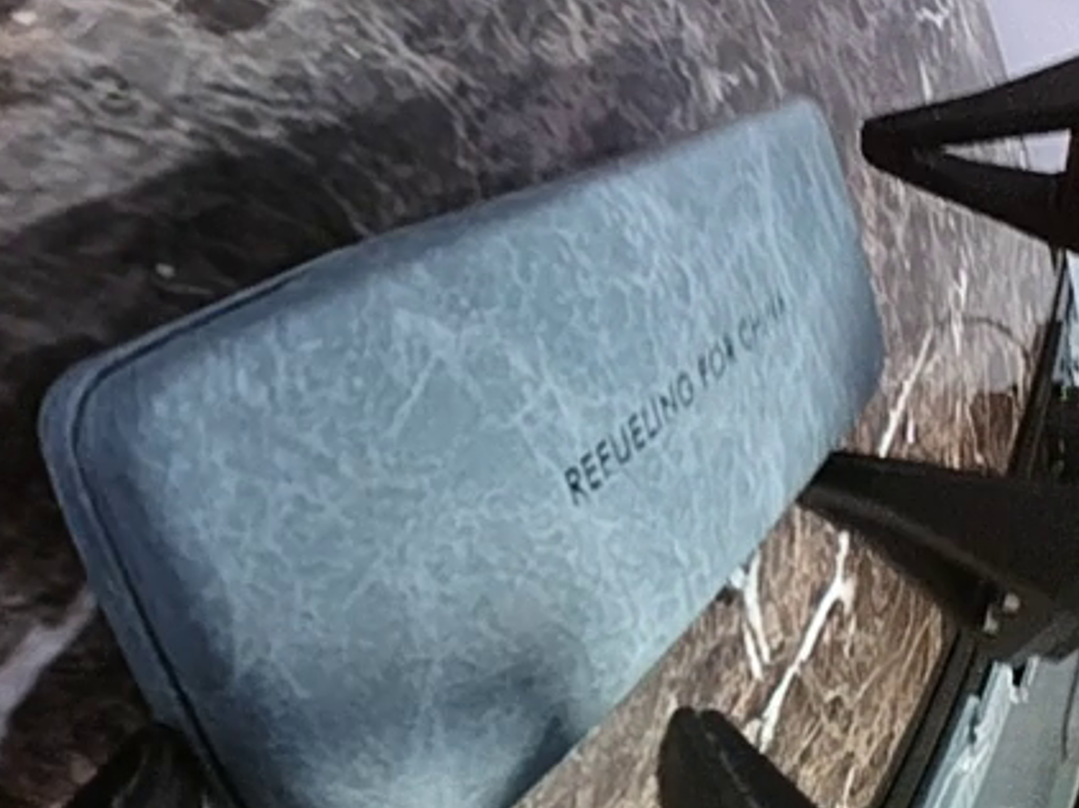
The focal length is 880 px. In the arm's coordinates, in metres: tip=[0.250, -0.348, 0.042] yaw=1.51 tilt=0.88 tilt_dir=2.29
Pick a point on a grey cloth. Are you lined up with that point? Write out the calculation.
Grey cloth: at (402, 505)
Going straight down, the gripper lands at: (433, 762)
Gap right in the image ~ -0.008 m
Gap up in the image ~ 0.032 m
Image right, in the arm's axes = (cos(yaw), sin(yaw)) = (cos(1.51), sin(1.51)) = (0.061, 0.998)
Image up, in the arm's axes = (-sin(yaw), cos(yaw)) = (-0.998, 0.061)
Move = gap right * image right + gap up * image up = -0.008 * (0.061, 0.998) + 0.032 * (-0.998, 0.061) = (-0.032, -0.006) m
Goal = tip + move = (0.250, -0.348) + (-0.032, -0.006) = (0.218, -0.354) m
Length of the move = sqrt((-0.032)**2 + (-0.006)**2) = 0.033 m
Lined up (within 0.02 m)? 0.033 >= 0.02, so no
